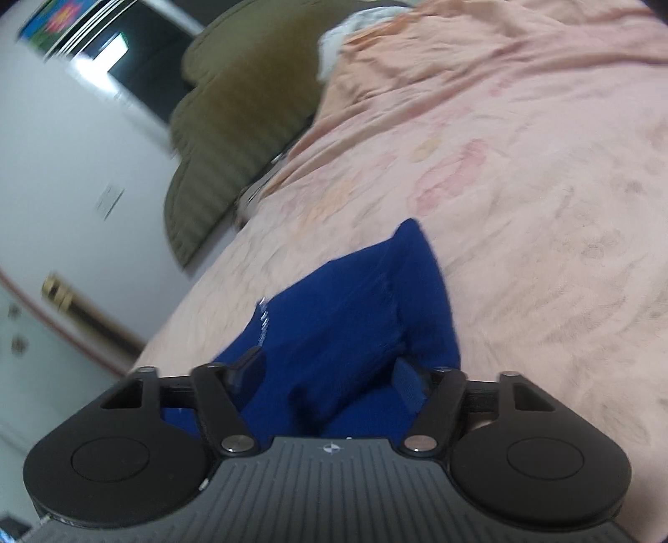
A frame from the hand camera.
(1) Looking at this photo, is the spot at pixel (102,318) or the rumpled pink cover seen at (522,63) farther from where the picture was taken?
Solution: spot at pixel (102,318)
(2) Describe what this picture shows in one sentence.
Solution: A black gripper is held over a folded blue cloth item on a bed with a wrinkled pale pink cover, with a greenish-brown headboard and a white wall behind it.
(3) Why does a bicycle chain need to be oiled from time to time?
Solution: Oil reduces friction and wear between the chain's moving parts and helps prevent rust.
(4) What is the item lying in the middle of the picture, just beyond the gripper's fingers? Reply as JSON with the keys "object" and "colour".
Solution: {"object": "folded cloth or garment", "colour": "blue"}
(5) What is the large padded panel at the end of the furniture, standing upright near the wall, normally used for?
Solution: Resting your head or back against in bed
